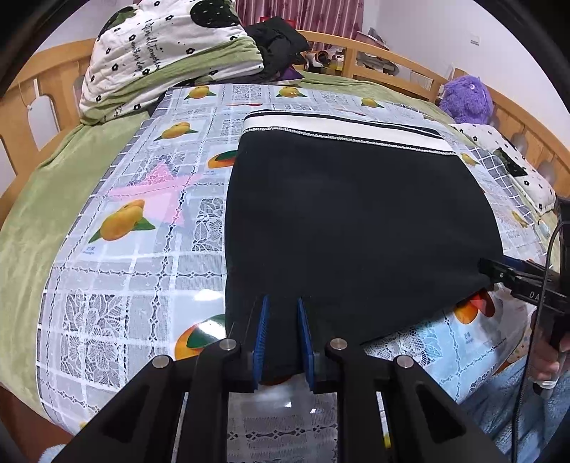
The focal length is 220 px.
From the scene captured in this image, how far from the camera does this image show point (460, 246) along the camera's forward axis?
172 millimetres

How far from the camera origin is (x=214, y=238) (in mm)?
186

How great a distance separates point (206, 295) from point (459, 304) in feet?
0.77

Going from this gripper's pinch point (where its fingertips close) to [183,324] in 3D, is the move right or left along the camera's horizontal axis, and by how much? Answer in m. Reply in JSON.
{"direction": "left", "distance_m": 0.068}

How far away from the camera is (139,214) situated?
0.20 metres

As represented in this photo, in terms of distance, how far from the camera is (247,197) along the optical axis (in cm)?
18.6

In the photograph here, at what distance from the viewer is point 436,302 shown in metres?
0.15

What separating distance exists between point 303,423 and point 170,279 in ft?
0.47

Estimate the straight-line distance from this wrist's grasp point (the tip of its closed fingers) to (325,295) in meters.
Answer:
0.03

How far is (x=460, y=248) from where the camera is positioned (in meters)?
0.17

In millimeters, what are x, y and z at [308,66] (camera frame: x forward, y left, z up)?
(1362, -229, 1516)

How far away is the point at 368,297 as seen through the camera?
5.63 inches

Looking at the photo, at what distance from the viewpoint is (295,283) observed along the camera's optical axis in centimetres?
14.6

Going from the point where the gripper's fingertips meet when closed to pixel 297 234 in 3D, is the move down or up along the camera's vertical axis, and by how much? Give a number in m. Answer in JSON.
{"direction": "up", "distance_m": 0.045}

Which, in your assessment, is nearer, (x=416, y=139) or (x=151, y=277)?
(x=151, y=277)

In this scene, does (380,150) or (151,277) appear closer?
(151,277)

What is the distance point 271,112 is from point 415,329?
0.950ft

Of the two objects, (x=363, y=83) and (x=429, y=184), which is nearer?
(x=429, y=184)

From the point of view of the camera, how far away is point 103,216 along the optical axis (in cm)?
19.5

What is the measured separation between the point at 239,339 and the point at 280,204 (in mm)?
123

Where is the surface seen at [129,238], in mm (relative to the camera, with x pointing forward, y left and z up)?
(178, 149, 9)

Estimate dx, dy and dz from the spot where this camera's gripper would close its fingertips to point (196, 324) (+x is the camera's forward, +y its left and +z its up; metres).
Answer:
(0.007, 0.059, -0.019)

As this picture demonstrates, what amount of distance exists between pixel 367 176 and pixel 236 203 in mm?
134

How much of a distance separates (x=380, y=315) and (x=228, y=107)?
1.524 ft

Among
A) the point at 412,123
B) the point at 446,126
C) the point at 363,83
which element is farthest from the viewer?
the point at 363,83

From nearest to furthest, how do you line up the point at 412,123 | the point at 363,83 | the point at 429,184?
the point at 429,184, the point at 412,123, the point at 363,83

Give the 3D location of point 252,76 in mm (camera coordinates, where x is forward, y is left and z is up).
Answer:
(516, 89, 521)
